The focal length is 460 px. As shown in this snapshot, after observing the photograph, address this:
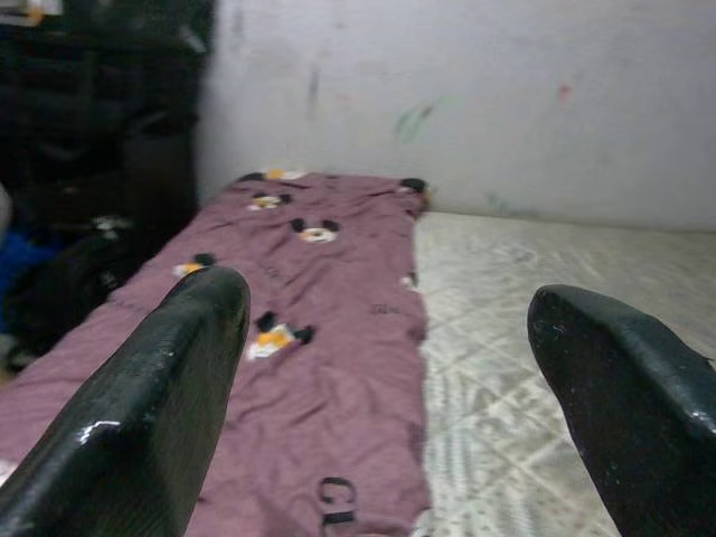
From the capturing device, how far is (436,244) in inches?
48.10

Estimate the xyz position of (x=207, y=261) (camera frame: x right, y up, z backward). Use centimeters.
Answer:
(-33.7, 1.2, -102.1)

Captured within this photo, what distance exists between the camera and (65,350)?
75.0 centimetres

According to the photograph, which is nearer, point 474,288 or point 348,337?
point 348,337

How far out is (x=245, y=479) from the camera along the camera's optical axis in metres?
0.524

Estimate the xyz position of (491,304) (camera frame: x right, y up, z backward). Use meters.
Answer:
(0.279, -0.079, -0.945)

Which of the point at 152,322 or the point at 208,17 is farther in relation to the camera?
the point at 208,17

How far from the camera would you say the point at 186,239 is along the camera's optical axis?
1.111 metres

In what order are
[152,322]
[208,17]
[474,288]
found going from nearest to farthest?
[152,322]
[474,288]
[208,17]

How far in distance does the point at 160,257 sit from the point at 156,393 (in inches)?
41.52

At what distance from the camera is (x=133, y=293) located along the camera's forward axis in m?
0.905

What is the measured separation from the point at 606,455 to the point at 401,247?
1067mm

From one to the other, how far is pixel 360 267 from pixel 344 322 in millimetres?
219

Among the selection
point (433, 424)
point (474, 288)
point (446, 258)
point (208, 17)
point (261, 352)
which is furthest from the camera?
point (208, 17)

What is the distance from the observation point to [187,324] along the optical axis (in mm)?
72

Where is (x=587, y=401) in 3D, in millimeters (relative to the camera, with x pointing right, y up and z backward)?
(41, -24, -80)

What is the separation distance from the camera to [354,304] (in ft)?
2.882

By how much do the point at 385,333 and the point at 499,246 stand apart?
1.902 ft

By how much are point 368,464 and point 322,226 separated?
2.476 ft

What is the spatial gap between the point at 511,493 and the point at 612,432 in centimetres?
55.2

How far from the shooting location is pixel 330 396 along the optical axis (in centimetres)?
64.1

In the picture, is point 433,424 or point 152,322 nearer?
point 152,322

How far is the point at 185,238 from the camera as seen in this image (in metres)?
1.118
